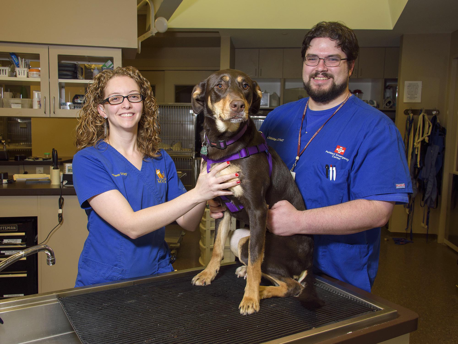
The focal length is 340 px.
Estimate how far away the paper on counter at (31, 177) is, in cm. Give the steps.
Edges: (13, 177), (50, 176)
Actual size ≈ 37.5 cm
Size in the image = √((50 - 13)² + (177 - 176)²) = 37 px
Depth = focal length · actual size / size in the image = 340 · 37.5 / 37 = 344.6 cm
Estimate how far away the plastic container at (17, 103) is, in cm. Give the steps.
Edges: (3, 102), (32, 103)
Actual size ≈ 33.1 cm
Size in the image = √((32 - 3)² + (103 - 102)²) = 29 px
Depth = focal length · actual size / size in the image = 340 · 33.1 / 29 = 388.1 cm
